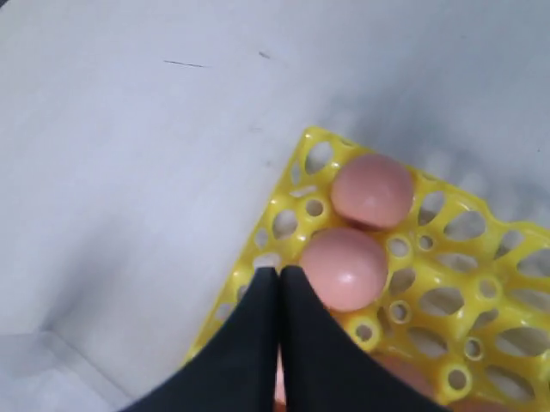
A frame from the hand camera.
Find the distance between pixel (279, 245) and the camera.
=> Close to 23.8 cm.
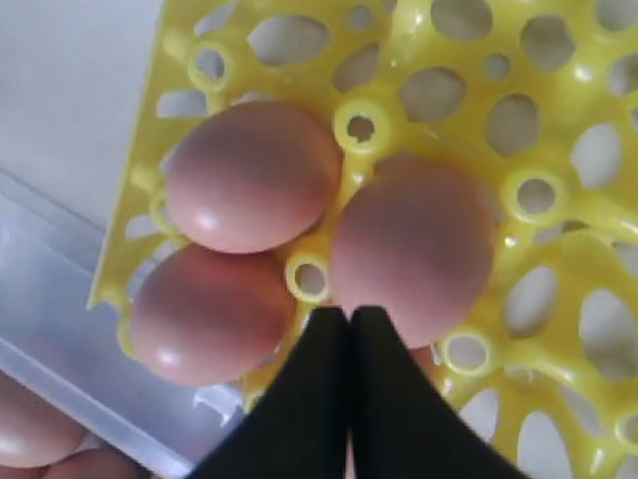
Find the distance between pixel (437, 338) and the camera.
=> Close to 17.1 cm.
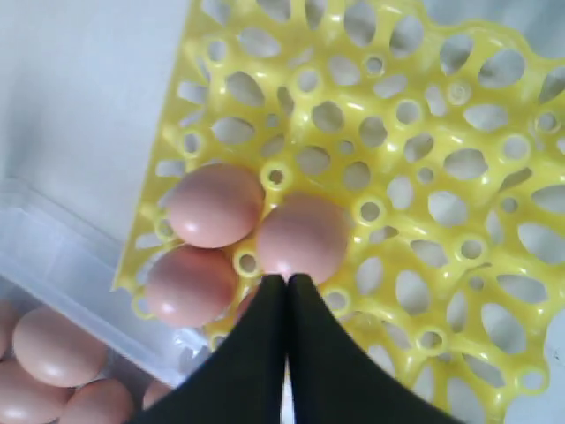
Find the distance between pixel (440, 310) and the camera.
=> Close to 20.5 cm.
